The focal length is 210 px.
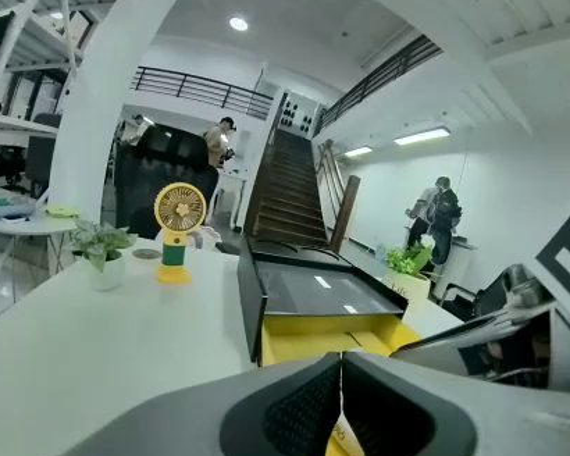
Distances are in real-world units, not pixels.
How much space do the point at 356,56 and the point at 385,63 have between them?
110.92 inches

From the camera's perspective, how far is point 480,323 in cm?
9.2

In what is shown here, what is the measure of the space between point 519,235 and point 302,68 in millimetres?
7458

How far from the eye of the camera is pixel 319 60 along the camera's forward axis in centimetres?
572.2

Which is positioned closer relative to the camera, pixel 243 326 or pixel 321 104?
pixel 243 326

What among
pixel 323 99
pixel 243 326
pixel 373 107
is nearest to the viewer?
pixel 243 326

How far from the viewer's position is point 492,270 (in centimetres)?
169.2

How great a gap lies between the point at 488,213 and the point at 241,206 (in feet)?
10.976

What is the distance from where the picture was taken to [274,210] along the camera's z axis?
143.58 inches

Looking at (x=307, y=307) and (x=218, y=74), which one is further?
(x=218, y=74)

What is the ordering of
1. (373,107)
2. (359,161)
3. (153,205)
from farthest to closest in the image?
(359,161), (373,107), (153,205)

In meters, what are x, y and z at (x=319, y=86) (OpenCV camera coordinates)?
(0.950, -4.983, 6.751)

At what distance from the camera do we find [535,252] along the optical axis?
1.224 m

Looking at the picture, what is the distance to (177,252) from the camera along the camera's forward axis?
1.120 feet

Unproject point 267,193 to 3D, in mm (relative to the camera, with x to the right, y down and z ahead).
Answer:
(-327, -629, 3988)

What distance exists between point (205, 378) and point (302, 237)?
3.237 m

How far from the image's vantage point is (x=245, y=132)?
631.2 centimetres

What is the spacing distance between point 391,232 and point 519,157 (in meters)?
2.564

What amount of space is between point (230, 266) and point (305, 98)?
8.983 metres

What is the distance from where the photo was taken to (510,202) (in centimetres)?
161.1

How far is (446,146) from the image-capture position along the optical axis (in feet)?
9.035

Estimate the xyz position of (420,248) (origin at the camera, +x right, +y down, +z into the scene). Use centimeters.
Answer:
(30.2, 4.2, 40.7)

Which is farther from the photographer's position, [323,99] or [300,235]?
[323,99]
